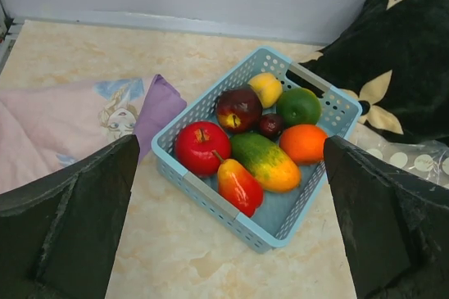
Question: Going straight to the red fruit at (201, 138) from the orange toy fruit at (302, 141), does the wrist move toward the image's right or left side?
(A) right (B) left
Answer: B

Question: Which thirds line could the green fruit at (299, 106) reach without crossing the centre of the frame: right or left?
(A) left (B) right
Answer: B

